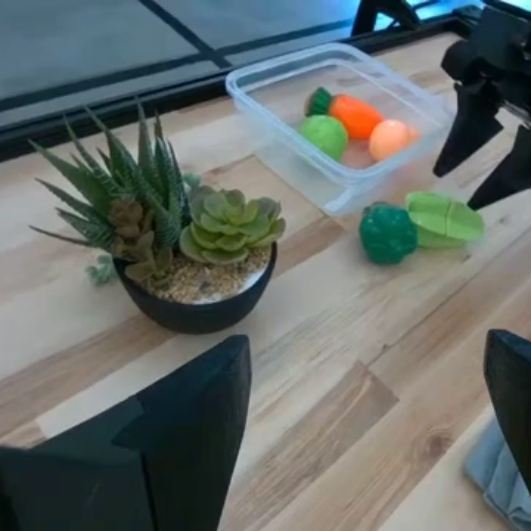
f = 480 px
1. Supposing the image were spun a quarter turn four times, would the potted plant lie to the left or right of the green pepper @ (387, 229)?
Left
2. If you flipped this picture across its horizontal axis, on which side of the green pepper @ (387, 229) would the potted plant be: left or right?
Left
